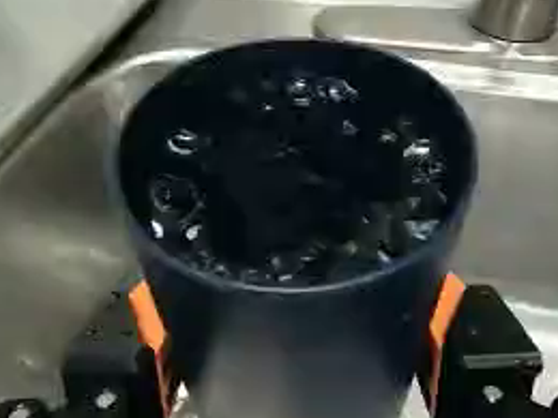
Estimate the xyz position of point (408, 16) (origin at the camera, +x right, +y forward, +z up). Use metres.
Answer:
(0.092, 0.356, 0.138)

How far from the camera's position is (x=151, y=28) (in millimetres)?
367

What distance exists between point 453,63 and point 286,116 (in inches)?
9.14

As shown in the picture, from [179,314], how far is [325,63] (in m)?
0.068

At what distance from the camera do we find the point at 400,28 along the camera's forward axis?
0.346 m

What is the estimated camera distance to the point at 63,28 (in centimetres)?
36.7

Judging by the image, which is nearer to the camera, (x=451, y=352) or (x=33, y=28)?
(x=451, y=352)

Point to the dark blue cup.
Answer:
(307, 350)

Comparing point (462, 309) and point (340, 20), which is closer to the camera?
point (462, 309)

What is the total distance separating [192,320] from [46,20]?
14.16 inches

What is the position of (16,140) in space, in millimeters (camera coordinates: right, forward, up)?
(-140, 275, 37)

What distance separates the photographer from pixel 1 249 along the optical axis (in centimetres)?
28.3

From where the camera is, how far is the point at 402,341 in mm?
104

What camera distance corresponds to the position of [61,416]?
0.129 m

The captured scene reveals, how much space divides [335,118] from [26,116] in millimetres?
205

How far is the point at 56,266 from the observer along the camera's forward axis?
32.7 cm

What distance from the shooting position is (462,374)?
0.398 ft

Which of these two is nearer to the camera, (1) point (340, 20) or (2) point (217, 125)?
(2) point (217, 125)
